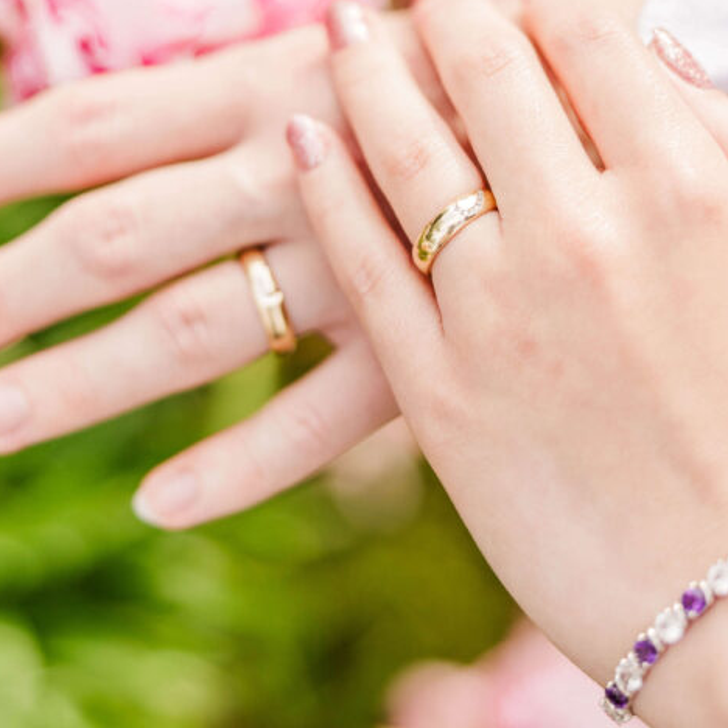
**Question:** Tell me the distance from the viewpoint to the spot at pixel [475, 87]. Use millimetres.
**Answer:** Looks like 360 millimetres.

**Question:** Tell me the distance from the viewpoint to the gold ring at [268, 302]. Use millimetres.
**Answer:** Looks like 387 millimetres.

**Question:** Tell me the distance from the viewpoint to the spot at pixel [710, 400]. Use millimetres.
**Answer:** Looks like 316 millimetres.

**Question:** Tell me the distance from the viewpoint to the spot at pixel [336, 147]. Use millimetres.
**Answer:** Looks like 377 millimetres.

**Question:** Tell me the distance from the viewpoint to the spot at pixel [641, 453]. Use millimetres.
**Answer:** Looks like 318 millimetres.

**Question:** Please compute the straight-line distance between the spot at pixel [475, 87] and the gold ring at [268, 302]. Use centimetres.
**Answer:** It comes to 6.6 centimetres.

